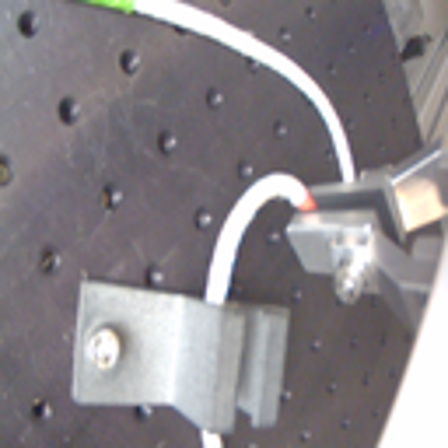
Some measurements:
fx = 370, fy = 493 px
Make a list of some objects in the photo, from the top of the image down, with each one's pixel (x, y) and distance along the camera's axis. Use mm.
1. silver screw: [103, 348], 100 mm
2. gray metal bracket: [197, 358], 107 mm

